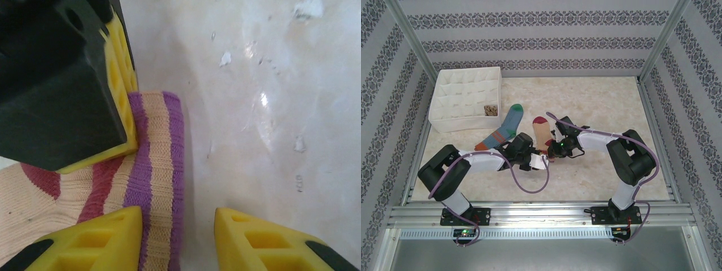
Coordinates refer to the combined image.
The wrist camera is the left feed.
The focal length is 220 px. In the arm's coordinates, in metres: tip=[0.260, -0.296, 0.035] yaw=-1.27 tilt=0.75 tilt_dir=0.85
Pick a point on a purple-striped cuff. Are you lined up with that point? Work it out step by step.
Purple-striped cuff: pixel (152, 169)
Where the gripper would land, going straight down: (184, 216)
Error right in the picture: about -0.013 m
Error up in the picture: about 0.021 m
Picture right, in the arm's axes = (cos(yaw), sin(yaw)) = (cos(-1.27), sin(-1.27)) = (0.296, -0.955)
Picture up, in the arm's axes = (-sin(yaw), cos(yaw)) = (0.955, 0.296)
Move = error right * picture right + error up * picture up = -0.013 * (0.296, -0.955) + 0.021 * (0.955, 0.296) = (0.016, 0.019) m
Goal = tip + move = (0.260, -0.296) + (0.016, 0.019) = (0.276, -0.277) m
Length of the move = sqrt(0.016^2 + 0.019^2) = 0.025 m
Lined up (within 0.02 m)? 0.025 >= 0.02, so no
